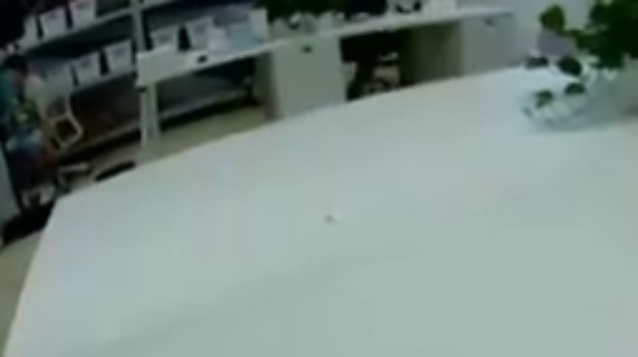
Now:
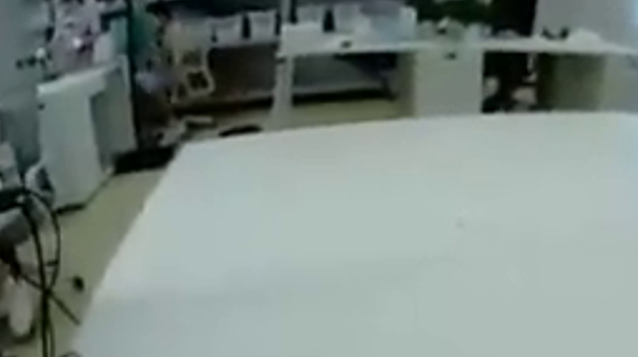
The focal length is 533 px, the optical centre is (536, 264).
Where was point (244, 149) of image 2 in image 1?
[118, 190]
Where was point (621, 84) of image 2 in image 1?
[480, 44]
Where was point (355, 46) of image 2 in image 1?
[211, 59]
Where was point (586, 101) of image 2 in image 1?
[448, 68]
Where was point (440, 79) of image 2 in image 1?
[300, 75]
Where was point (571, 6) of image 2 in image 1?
out of view
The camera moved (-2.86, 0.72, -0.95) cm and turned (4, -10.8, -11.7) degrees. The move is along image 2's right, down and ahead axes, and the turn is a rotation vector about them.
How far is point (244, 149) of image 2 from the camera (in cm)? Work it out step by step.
In image 1: (118, 190)
Lens distortion: too large to triangulate
Estimated depth ≈ 96.6 cm
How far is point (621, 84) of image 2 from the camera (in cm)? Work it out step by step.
In image 1: (480, 44)
Lens distortion: too large to triangulate
Estimated depth ≈ 354.6 cm
